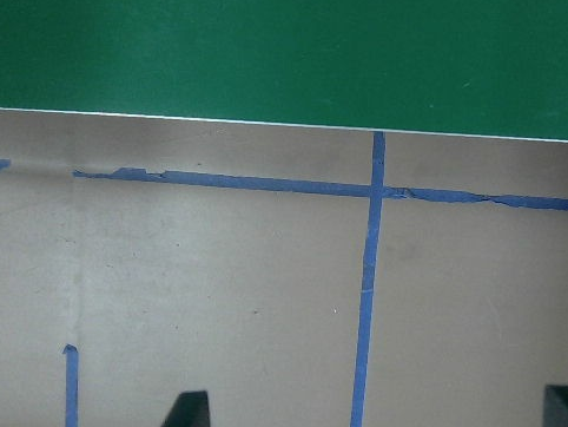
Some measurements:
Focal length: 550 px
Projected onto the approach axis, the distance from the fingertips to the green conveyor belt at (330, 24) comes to 23 cm.
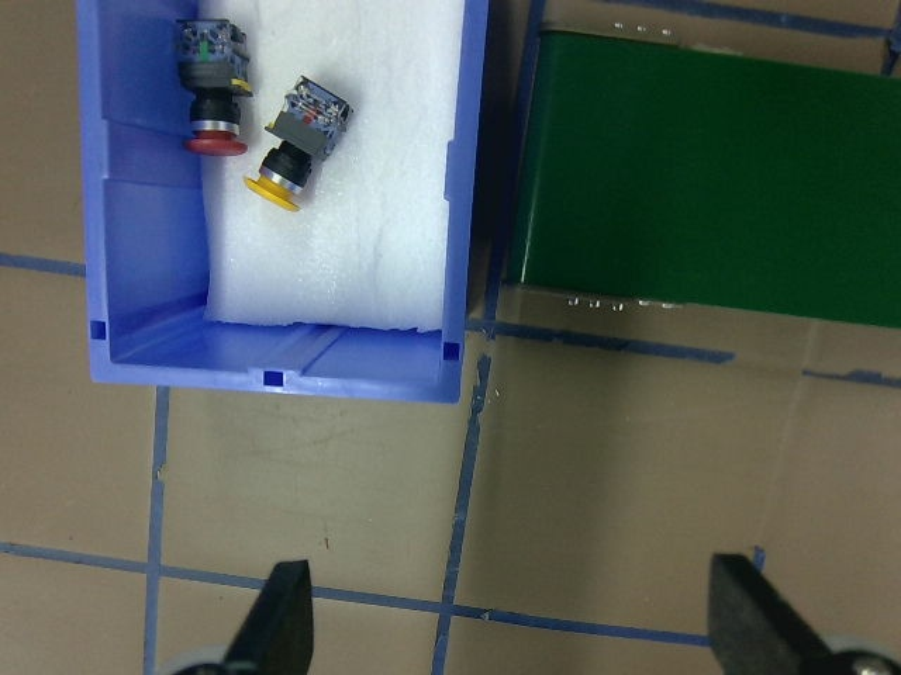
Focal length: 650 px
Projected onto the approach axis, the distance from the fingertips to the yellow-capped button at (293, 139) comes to 26 cm.
